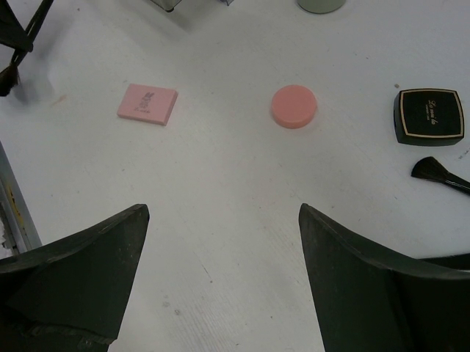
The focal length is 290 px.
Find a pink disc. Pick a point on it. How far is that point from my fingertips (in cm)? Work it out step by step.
Where the fingertips would meet: pixel (223, 212), depth ≈ 14.9 cm
Pink disc: pixel (294, 106), depth ≈ 35.4 cm
Forward = object depth - fingertip depth = 35.4 - 14.9 = 20.5 cm
Right of the fingertips ≈ 7.9 cm
Down from the fingertips ≈ -10.7 cm
Total distance = sqrt(forward^2 + right^2 + down^2) = sqrt(20.5^2 + 7.9^2 + (-10.7)^2) = 24.4 cm
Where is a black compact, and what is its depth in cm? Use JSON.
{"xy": [429, 116], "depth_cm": 32.1}
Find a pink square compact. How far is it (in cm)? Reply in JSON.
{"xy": [147, 104], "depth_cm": 39.6}
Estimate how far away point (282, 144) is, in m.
0.356
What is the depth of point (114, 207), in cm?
36.1
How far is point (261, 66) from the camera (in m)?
0.401
